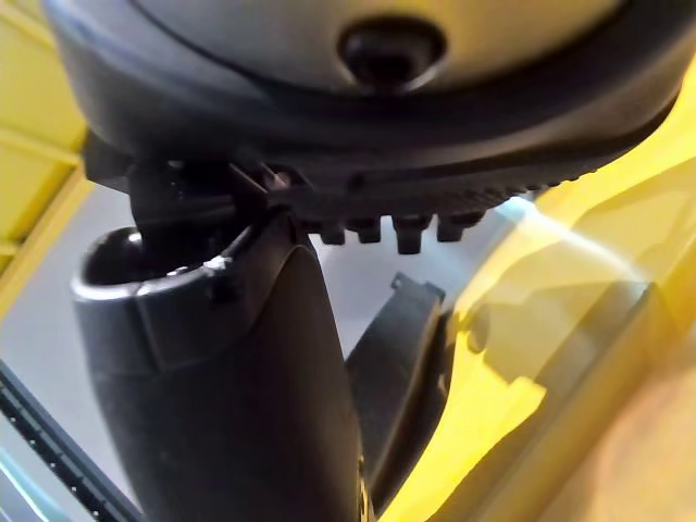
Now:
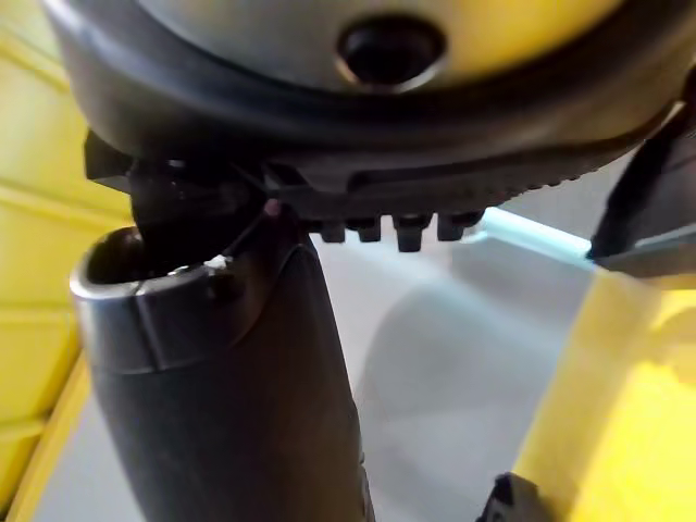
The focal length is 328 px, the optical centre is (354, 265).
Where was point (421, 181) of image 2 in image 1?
on the gripper
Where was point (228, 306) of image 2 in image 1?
on the gripper
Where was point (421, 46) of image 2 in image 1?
on the gripper
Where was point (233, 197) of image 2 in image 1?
on the gripper
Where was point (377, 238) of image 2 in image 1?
on the gripper
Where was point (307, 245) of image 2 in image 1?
on the gripper
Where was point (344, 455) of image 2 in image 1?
on the gripper
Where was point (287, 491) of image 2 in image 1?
on the gripper
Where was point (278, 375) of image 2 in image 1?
on the gripper
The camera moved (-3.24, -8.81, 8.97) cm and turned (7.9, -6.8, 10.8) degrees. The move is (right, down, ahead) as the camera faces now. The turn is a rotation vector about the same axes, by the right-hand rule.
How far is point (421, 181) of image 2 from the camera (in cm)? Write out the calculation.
Same point in image 1: it moves with the camera, so can't triangulate
Estimated depth: about 6.0 cm
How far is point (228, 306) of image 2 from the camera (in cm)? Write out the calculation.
Same point in image 1: it moves with the camera, so can't triangulate
Estimated depth: about 5.2 cm
